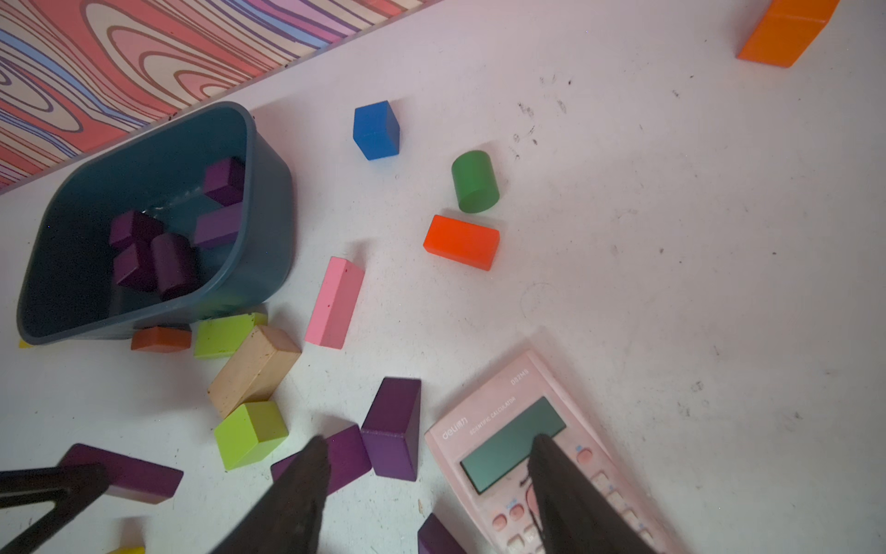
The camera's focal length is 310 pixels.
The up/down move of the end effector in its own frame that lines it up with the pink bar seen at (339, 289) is 0.022m down.
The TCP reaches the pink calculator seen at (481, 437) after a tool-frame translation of 0.030m to the right, 0.072m down and 0.061m forward.
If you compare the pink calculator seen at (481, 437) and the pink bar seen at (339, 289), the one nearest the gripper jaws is the pink calculator.
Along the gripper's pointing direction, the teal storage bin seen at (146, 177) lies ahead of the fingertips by 0.263m.
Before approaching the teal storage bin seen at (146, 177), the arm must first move 0.293m to the left and 0.030m up.
